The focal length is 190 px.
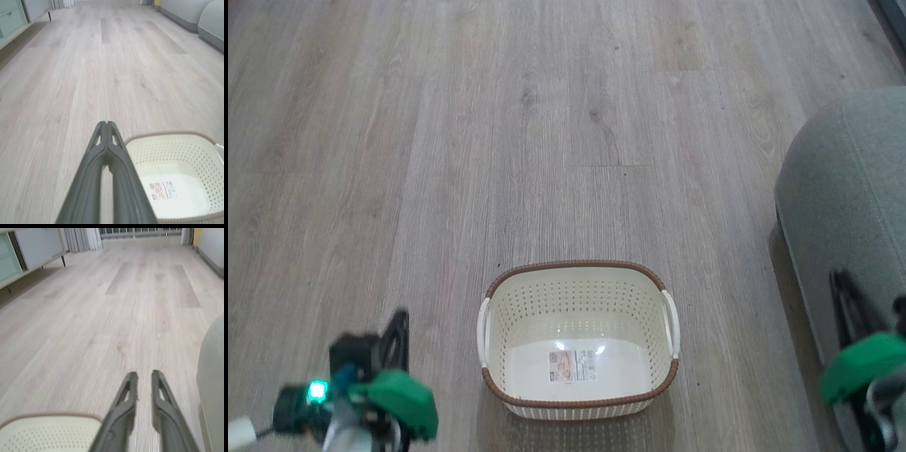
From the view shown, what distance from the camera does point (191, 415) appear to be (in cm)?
61.4

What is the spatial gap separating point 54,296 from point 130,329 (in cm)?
96.2

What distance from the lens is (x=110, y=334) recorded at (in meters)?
1.143

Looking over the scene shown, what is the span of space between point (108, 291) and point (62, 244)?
1.288 m

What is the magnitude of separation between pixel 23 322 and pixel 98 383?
0.875 meters

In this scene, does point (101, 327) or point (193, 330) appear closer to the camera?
point (193, 330)

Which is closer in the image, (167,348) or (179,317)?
(167,348)

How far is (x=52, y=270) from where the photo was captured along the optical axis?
2.682 m

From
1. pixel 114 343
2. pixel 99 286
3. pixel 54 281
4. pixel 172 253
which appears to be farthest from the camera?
pixel 172 253

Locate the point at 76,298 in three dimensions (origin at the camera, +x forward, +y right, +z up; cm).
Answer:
(171.5, -28.6, 34.5)

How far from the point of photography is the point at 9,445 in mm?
545

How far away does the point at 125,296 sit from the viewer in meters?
1.618

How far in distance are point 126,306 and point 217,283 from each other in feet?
2.815

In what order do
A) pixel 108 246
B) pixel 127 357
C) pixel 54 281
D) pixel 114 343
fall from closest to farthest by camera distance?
pixel 127 357
pixel 114 343
pixel 54 281
pixel 108 246

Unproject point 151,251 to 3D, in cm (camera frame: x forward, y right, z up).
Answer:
(314.5, 64.8, 144.8)

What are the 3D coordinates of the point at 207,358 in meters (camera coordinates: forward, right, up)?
(0.470, 0.246, -0.047)

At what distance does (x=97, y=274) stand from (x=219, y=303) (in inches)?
56.91

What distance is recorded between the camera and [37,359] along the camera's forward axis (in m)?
1.044

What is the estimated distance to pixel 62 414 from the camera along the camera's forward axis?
0.537 meters

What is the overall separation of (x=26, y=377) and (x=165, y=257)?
244.5 cm

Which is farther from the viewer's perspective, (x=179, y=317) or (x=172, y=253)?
(x=172, y=253)

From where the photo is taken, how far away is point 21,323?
1438 millimetres

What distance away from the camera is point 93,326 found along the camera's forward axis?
125.8cm
